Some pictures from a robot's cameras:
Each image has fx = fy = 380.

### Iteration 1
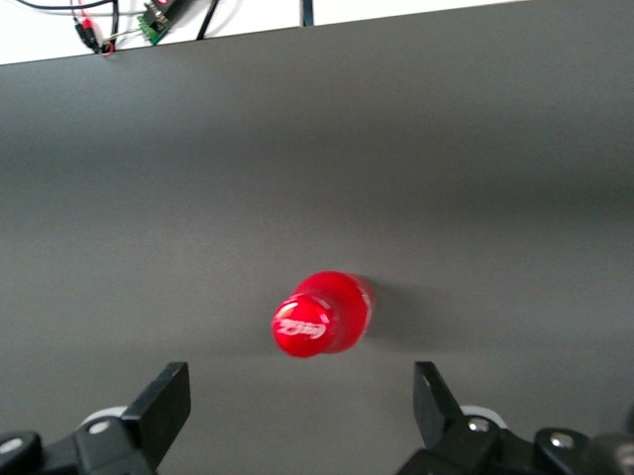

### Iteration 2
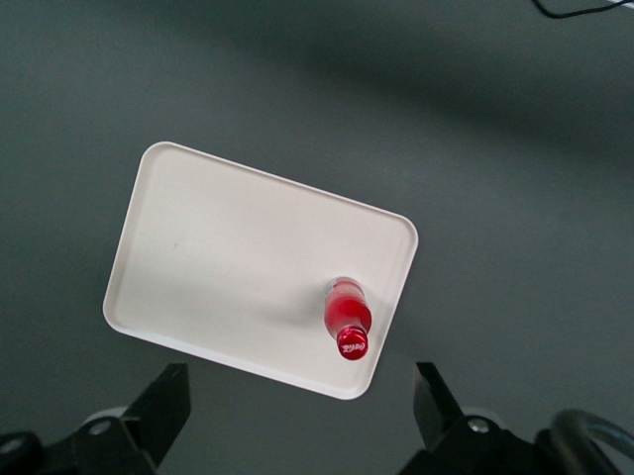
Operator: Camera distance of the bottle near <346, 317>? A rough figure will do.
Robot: 38 cm
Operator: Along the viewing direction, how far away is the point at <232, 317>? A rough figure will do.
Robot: 52 cm
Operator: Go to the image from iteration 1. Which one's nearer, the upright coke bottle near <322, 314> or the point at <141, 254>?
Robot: The upright coke bottle near <322, 314>
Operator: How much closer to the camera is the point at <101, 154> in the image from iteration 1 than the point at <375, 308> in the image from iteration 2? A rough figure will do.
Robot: 11 cm
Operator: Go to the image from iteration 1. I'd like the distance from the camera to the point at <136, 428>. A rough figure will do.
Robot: 11 cm
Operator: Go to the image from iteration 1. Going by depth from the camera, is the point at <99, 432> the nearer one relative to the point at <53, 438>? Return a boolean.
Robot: True
